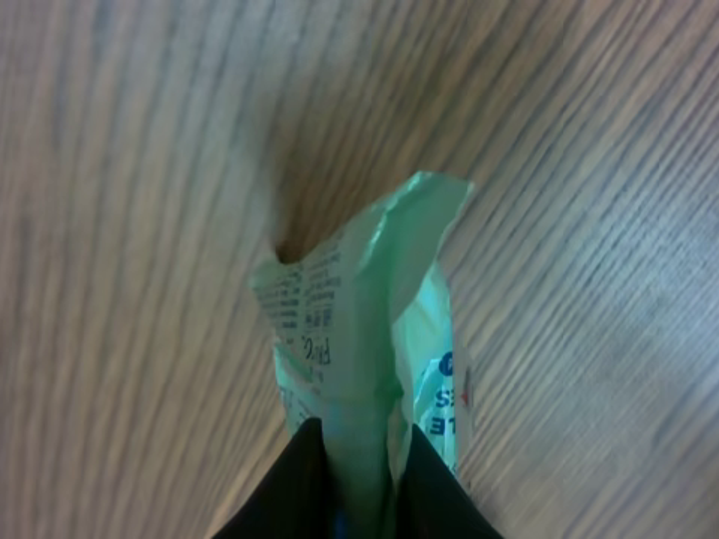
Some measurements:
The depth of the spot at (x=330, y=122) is 0.171 meters.
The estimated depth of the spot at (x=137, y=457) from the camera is 0.233 meters.
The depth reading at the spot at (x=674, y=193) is 0.177 meters.
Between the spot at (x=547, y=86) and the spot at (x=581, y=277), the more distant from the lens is the spot at (x=581, y=277).
